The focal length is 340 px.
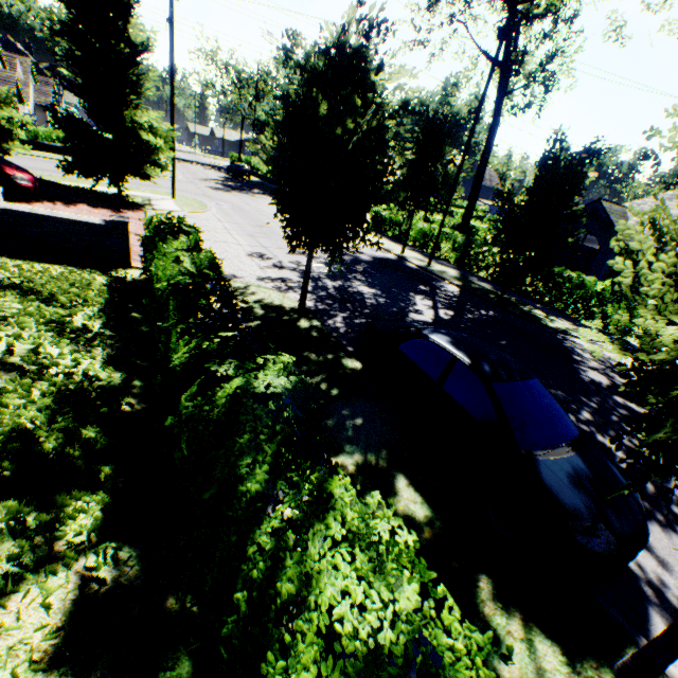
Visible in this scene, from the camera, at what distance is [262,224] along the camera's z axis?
65.5 ft

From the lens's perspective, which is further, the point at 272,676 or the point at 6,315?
the point at 6,315

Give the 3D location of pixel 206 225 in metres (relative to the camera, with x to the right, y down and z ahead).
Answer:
(-6.53, -5.59, 16.64)

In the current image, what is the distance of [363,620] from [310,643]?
0.30 meters

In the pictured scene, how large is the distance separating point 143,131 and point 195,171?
92.1 feet

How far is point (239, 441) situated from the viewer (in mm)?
2738

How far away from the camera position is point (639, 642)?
3547mm

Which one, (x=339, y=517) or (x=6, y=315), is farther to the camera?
(x=6, y=315)

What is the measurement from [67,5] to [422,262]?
1893 cm

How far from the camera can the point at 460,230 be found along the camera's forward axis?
77.0 feet

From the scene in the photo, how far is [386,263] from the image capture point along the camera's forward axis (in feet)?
57.4

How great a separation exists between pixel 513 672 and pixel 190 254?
24.9 ft

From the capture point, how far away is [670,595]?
166 inches

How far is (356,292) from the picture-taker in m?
12.1

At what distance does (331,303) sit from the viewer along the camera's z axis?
10734 millimetres

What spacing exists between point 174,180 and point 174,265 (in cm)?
1796

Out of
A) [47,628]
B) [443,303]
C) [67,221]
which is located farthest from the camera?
[443,303]

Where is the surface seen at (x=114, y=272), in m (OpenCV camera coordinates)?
(-5.93, -1.75, 8.97)

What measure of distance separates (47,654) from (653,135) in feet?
17.9

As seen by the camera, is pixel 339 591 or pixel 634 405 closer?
pixel 339 591

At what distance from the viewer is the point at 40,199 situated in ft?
41.4

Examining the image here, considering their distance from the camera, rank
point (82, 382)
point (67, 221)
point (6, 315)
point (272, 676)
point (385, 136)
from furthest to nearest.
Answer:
point (67, 221), point (385, 136), point (6, 315), point (82, 382), point (272, 676)

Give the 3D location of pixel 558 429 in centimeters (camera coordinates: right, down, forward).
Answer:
(310, 128, 477)
